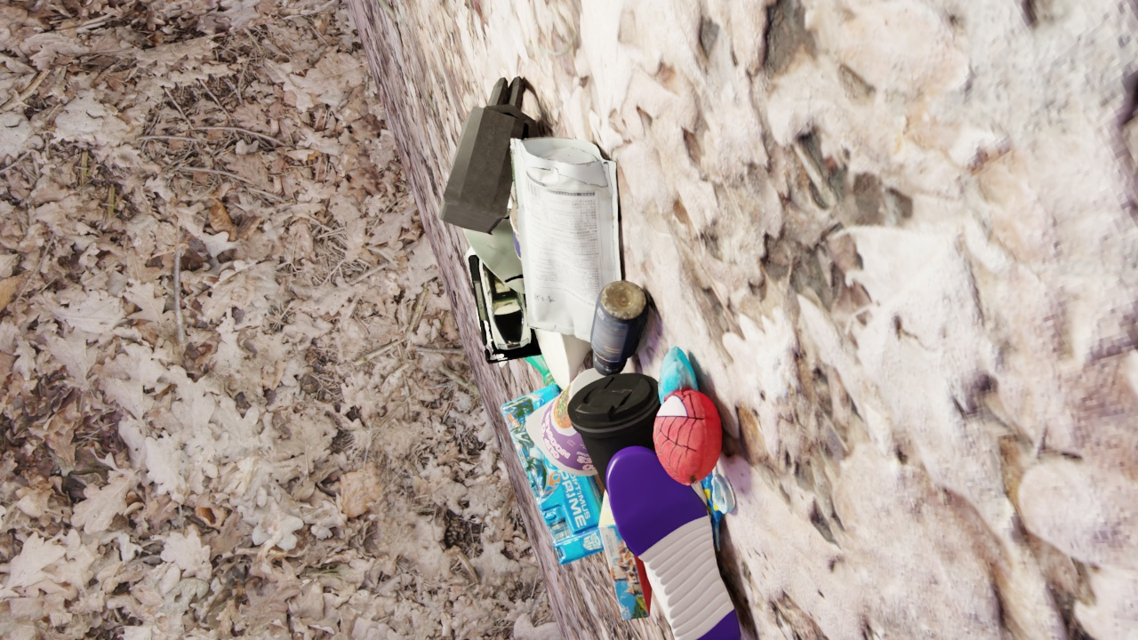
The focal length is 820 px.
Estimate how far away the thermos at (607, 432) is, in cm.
94.6
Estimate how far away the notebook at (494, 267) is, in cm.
137.3
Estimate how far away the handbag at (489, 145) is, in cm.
108.5
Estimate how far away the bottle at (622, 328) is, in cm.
91.1
